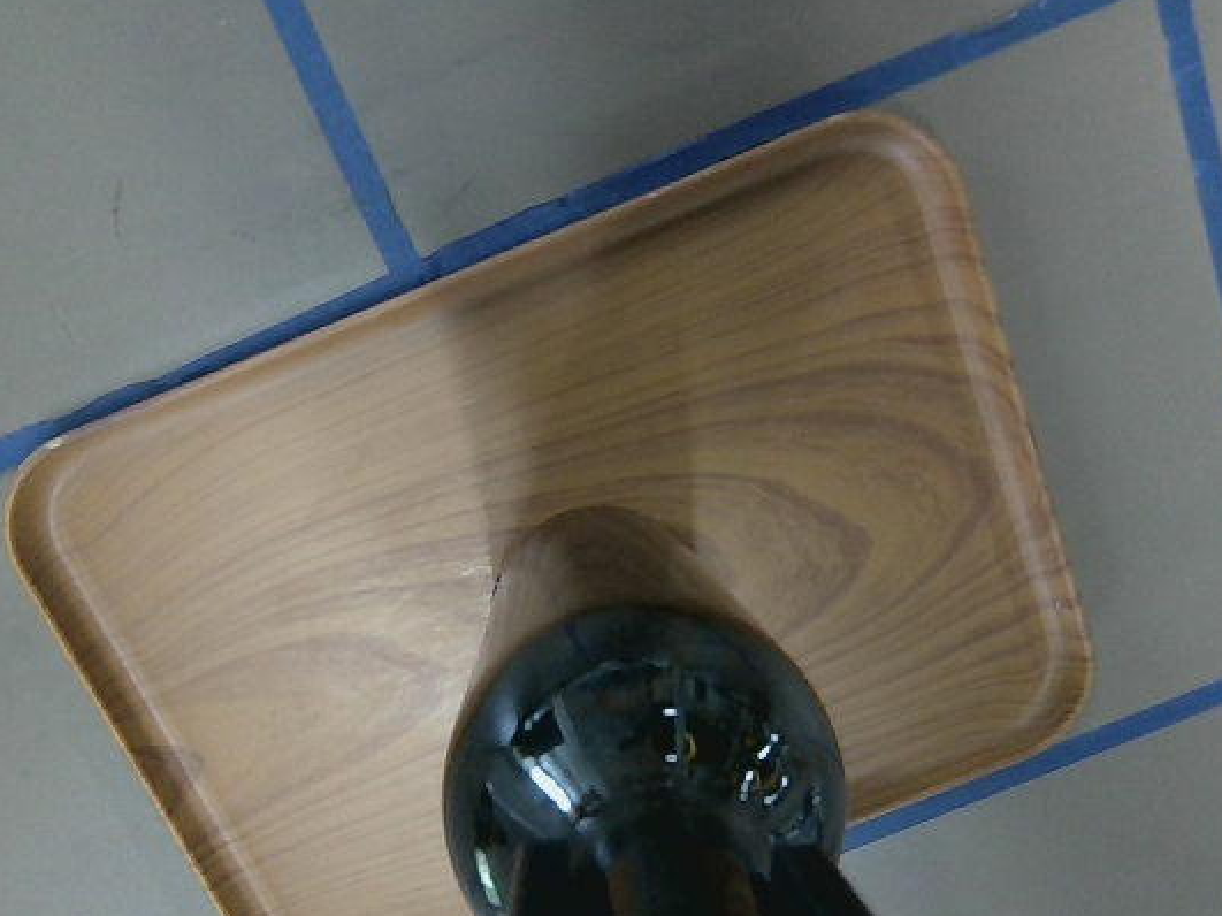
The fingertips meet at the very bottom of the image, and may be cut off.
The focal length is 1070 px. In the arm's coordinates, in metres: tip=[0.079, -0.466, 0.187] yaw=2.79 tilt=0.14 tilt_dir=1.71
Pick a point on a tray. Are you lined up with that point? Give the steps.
Tray: at (758, 360)
Spot straight below the gripper: (594, 560)
Error right in the picture ≈ 0.053 m
Error up in the picture ≈ 0.065 m
Picture right, in the arm's axes = (cos(yaw), sin(yaw)) = (cos(2.79), sin(2.79)) = (-0.939, 0.344)
Picture up, in the arm's axes = (-sin(yaw), cos(yaw)) = (-0.344, -0.939)
Move = error right * picture right + error up * picture up = 0.053 * (-0.939, 0.344) + 0.065 * (-0.344, -0.939) = (-0.072, -0.043) m
Goal = tip + move = (0.079, -0.466) + (-0.072, -0.043) = (0.007, -0.509) m
Length of the move = sqrt((-0.072)^2 + (-0.043)^2) = 0.084 m
Lined up (within 0.02 m)? 0.084 >= 0.02, so no
